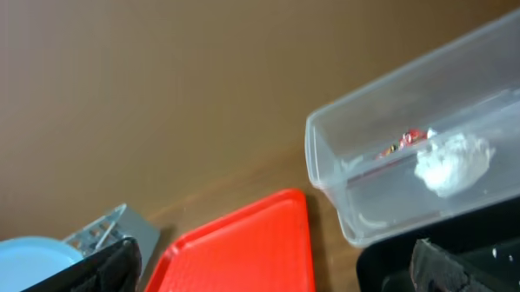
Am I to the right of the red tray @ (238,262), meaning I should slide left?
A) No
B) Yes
B
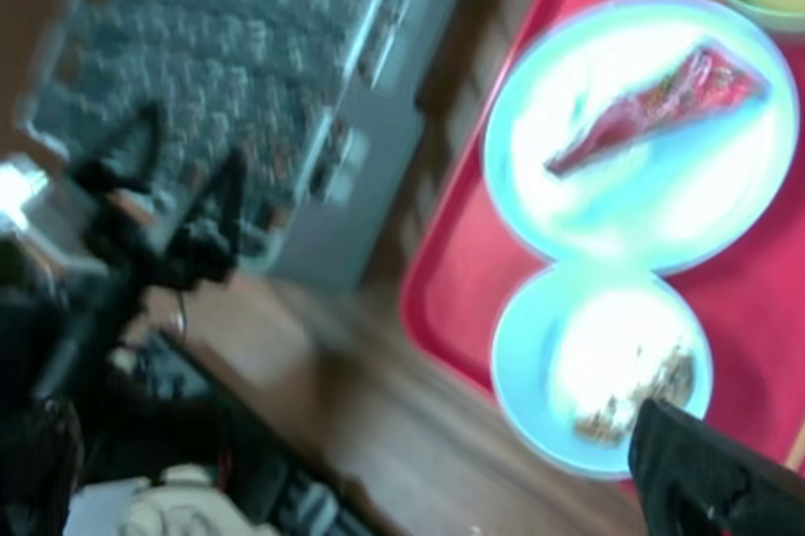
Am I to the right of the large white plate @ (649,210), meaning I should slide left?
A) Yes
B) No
B
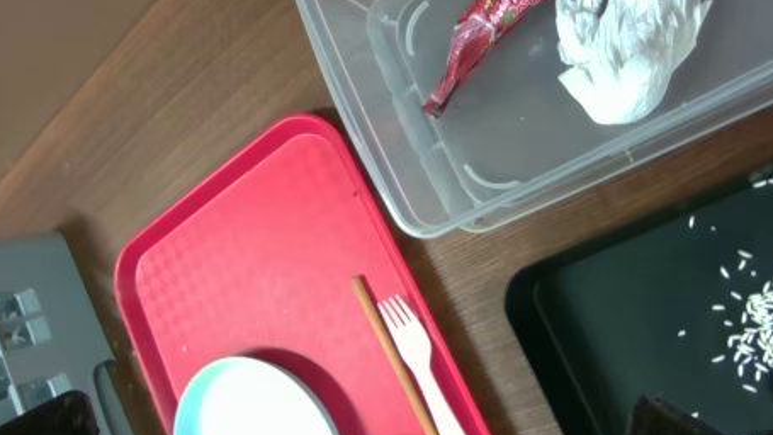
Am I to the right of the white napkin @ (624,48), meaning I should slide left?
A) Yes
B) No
B
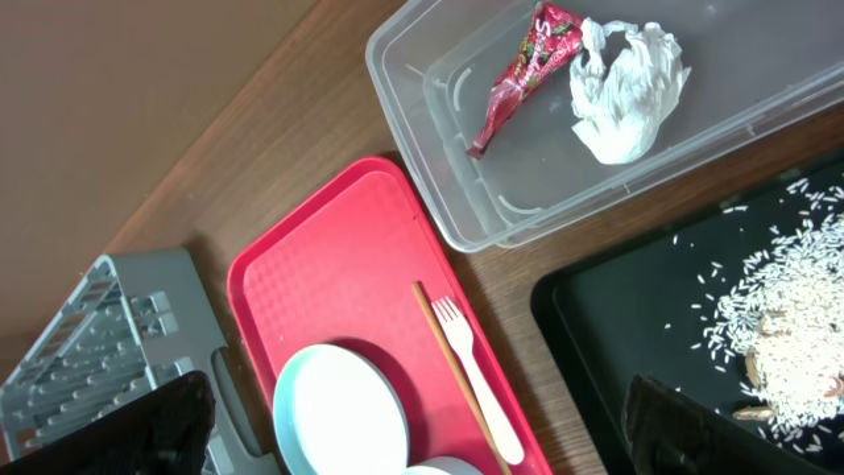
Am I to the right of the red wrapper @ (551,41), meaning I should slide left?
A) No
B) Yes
A
